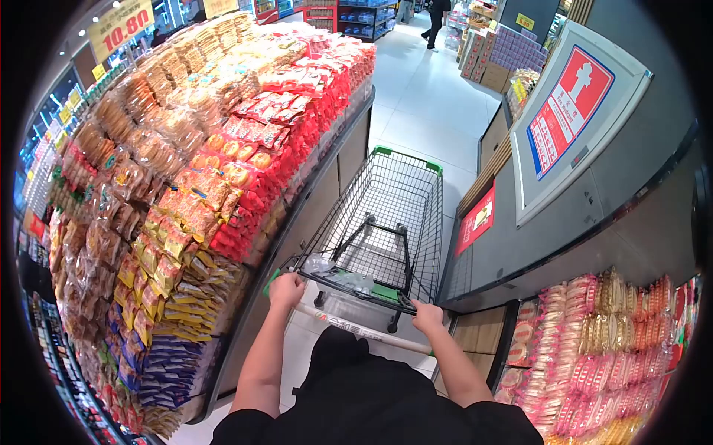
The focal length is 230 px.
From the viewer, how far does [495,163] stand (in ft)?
3.767

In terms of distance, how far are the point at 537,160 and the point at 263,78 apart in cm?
115.6

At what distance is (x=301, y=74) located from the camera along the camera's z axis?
29.84 inches

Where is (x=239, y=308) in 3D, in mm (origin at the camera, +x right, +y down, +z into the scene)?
(-481, 347, 752)

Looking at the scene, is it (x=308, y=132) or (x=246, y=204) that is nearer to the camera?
(x=246, y=204)

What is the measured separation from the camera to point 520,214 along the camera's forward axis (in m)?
0.739

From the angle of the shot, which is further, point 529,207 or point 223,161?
point 529,207

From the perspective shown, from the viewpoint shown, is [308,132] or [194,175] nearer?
[194,175]

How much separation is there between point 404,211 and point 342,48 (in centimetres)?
101.2

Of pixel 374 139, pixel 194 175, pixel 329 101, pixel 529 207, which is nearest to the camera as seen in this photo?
pixel 194 175

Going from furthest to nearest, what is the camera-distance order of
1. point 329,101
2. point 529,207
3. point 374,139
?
point 374,139, point 329,101, point 529,207

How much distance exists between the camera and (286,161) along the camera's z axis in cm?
67.9

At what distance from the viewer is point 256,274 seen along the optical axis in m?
0.831

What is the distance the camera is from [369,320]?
1.401 meters

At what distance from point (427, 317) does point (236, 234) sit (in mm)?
581

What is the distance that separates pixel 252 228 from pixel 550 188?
988 mm

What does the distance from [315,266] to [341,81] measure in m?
0.796

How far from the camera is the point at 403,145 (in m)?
2.195

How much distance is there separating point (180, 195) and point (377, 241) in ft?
3.163

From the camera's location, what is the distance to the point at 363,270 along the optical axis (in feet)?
3.809

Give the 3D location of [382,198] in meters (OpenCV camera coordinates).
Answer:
(0.108, -0.121, 1.256)

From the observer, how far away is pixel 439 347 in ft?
1.616

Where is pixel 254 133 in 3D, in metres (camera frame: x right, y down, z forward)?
(-0.342, -0.273, 0.622)
